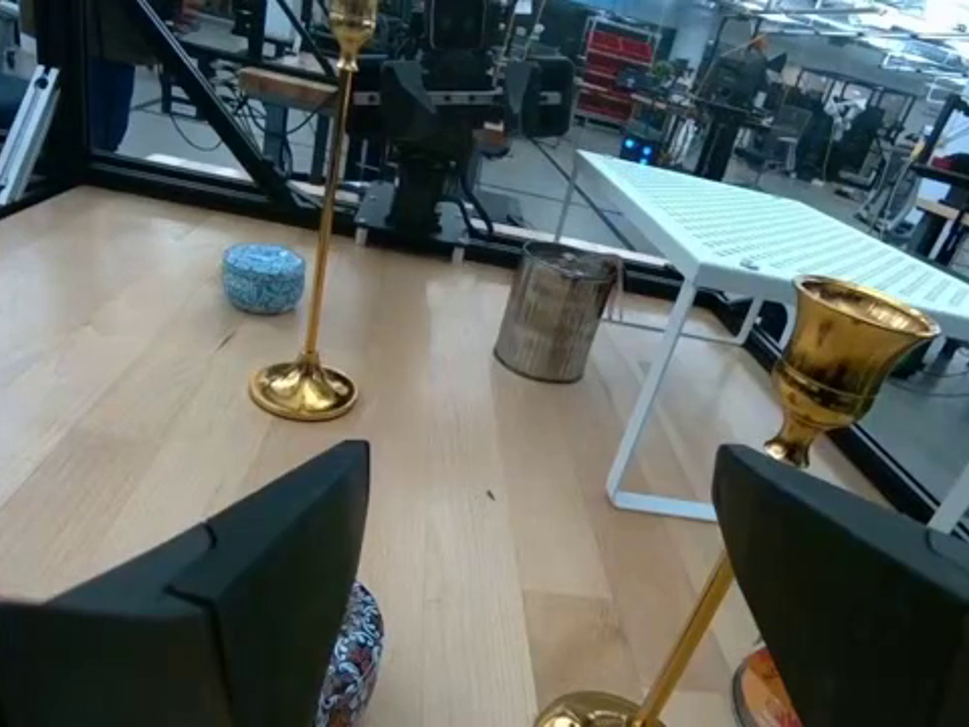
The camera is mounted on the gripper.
How much more must the gripper move forward for its fingers to be level with the tall shiny gold metal candlestick at x=299, y=390 in centimetres?
=> roughly 27.4 cm
Would you need to slide right to line up with the tall shiny gold metal candlestick at x=299, y=390? True or false?
=> false
